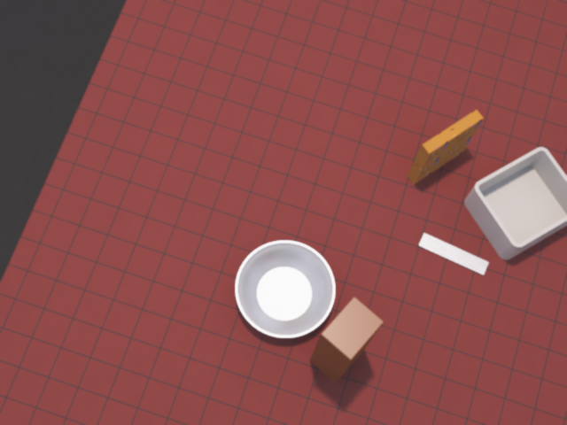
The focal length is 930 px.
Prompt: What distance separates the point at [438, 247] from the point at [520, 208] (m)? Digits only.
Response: 0.119

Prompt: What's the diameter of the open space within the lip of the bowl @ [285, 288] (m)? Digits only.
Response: 0.112

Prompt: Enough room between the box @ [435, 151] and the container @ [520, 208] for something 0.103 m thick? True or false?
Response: false

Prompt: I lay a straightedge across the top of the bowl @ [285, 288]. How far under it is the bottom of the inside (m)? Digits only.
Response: 0.025

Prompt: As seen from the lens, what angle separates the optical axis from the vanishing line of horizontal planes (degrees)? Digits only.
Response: 71

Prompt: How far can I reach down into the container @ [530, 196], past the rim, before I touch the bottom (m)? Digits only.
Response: 0.050

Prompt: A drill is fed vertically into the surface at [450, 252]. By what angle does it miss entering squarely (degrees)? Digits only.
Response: 1

